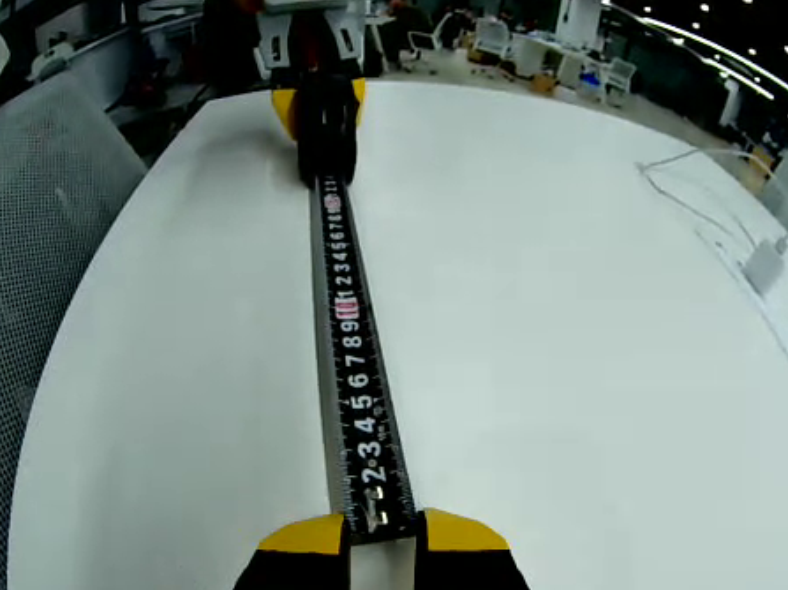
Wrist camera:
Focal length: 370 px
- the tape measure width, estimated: 2.8 cm.
